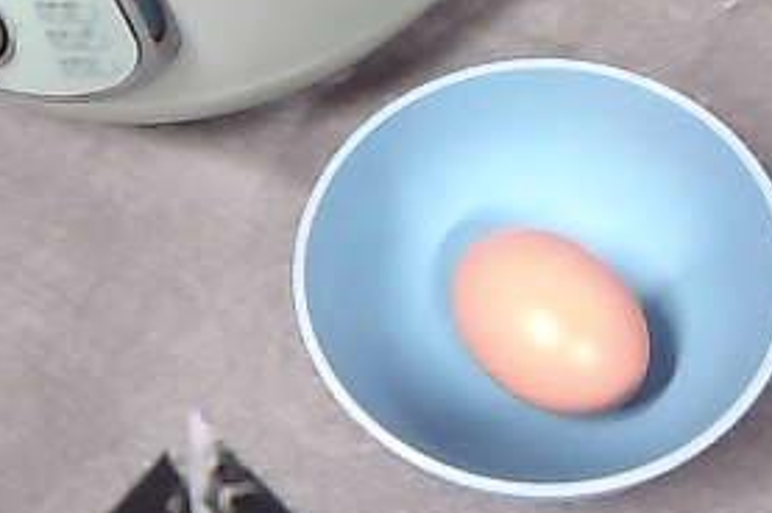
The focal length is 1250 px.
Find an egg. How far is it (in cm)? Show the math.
Location: (547, 313)
Edges: (461, 263), (642, 384)
Span in pixels = sqrt((642 - 461)^2 + (384 - 263)^2) = 218 px
True span ≈ 5.6 cm
Distance from the camera = focal length * true span / span in pixels = 1250 * 5.6 / 218 = 32.1 cm
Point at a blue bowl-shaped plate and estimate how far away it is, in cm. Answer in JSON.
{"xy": [583, 151], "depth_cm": 35.2}
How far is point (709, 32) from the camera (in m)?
0.397
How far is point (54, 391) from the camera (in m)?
0.389
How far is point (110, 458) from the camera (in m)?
0.375
